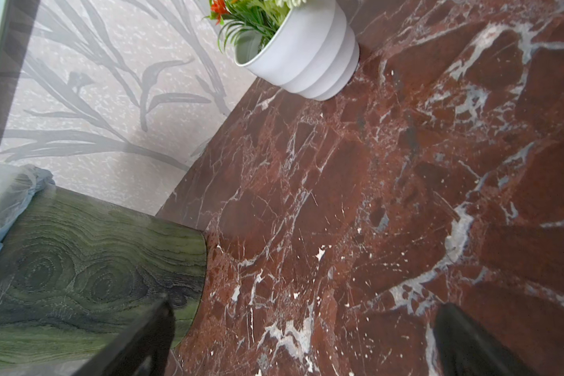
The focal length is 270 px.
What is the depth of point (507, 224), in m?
0.17
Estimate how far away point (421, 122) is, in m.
0.24
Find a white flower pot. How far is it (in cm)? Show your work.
Position in the image: (306, 61)
Endpoints: (266, 79), (348, 25)
Size in the image = √((348 − 266)² + (79 − 25)²) = 98 px
Physical size ≈ 10.8 cm
Depth = focal length × physical size / size in the image = 270 × 10.8 / 98 = 29.8 cm
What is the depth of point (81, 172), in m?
0.67
